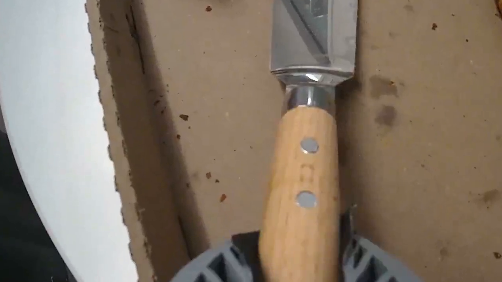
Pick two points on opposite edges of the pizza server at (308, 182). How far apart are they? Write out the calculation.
Physical size ~ 2.2 cm
Edge pixels: (270, 180), (339, 184)
Size in pixels = sqrt((339 - 270)**2 + (184 - 180)**2) = 69 px
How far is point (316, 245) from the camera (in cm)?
9.9
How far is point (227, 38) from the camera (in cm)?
21.4
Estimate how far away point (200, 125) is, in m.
0.191
